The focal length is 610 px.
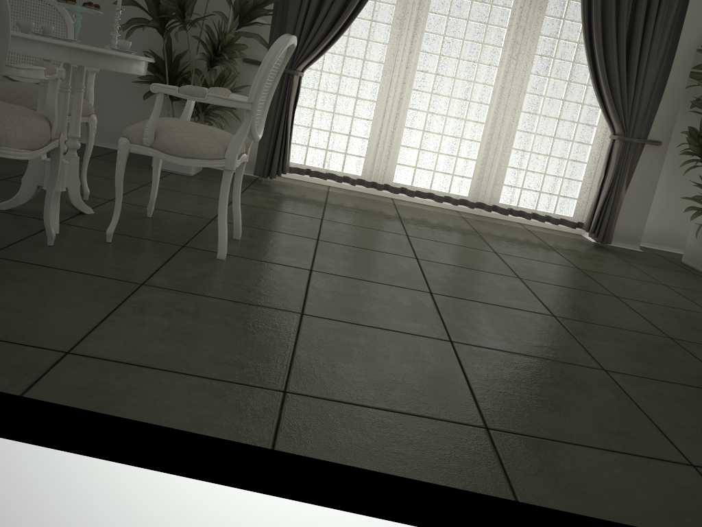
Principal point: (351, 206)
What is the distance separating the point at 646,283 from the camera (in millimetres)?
4084

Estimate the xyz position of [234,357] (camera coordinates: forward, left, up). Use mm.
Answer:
(1851, 357, -463)

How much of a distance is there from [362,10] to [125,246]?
3083 millimetres

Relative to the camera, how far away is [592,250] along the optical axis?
4959mm

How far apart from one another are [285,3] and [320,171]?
1.39 meters

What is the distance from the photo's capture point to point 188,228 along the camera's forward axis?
3.20m

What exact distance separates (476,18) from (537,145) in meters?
1.19

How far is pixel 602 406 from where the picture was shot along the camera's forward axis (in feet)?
6.66

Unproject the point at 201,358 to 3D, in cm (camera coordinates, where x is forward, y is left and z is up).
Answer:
(181, 44, -45)

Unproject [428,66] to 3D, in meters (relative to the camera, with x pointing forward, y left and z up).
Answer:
(5.02, -0.64, 1.16)

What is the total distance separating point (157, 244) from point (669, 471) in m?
2.18

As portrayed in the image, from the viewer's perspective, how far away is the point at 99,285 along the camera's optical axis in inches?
86.5

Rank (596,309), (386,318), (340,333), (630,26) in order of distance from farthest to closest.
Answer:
1. (630,26)
2. (596,309)
3. (386,318)
4. (340,333)

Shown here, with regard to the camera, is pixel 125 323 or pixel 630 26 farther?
pixel 630 26

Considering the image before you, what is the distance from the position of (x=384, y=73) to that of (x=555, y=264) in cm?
212

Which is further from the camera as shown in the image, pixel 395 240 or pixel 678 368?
pixel 395 240

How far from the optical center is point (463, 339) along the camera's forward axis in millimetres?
2387

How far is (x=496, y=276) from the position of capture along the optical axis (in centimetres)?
348

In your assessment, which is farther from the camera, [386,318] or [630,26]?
[630,26]

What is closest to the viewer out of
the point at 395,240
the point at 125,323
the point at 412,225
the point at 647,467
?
the point at 647,467

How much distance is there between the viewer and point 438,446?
159 cm

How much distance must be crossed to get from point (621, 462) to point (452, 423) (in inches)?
18.8

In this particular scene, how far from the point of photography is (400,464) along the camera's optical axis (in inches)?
57.9
